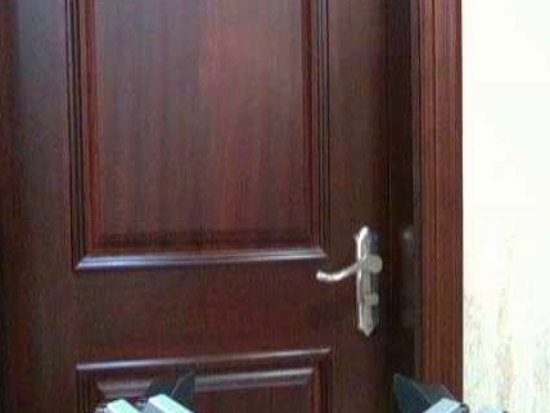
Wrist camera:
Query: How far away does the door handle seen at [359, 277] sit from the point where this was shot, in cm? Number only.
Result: 75.5
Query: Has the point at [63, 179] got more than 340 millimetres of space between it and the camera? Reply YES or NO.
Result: YES
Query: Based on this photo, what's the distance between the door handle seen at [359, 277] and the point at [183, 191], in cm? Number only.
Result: 33.3
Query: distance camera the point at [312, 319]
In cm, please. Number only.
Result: 75.3
